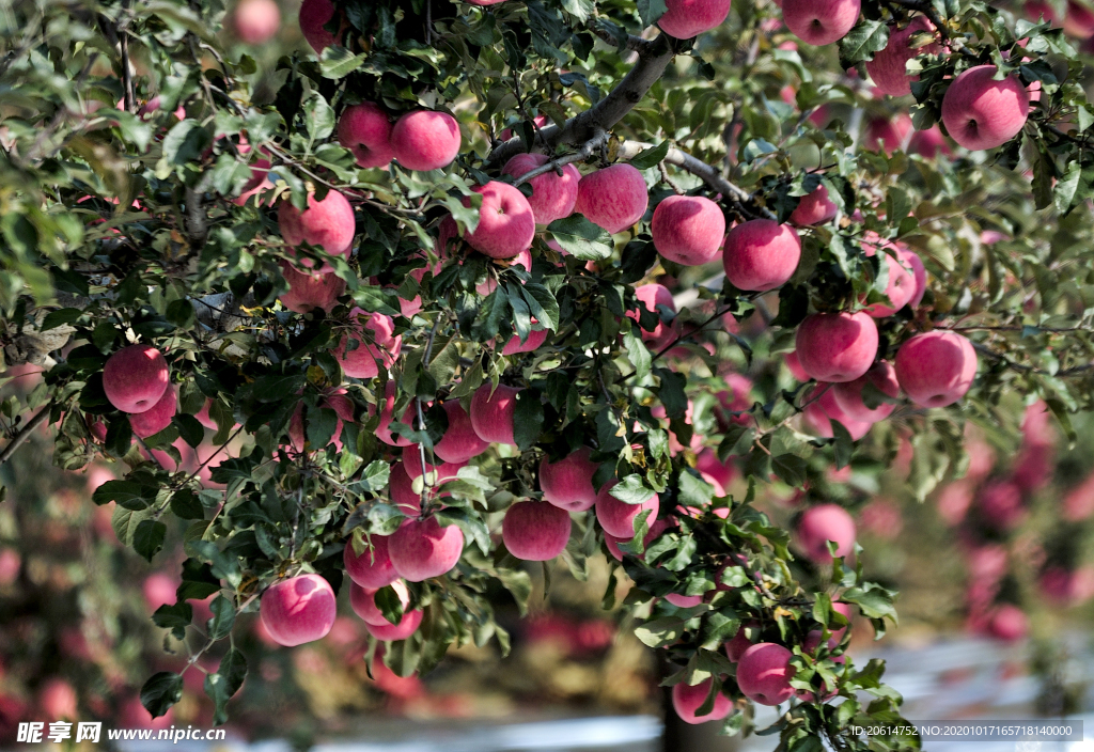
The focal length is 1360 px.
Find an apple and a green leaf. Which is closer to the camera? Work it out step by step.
Apple: pixel (936, 367), depth ~ 157.4 cm
Green leaf: pixel (582, 238), depth ~ 129.4 cm
Comparison: 129.4 < 157.4
Closer to the camera: green leaf
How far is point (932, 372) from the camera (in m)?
1.57
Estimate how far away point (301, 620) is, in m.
1.43
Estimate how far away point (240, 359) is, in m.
1.43
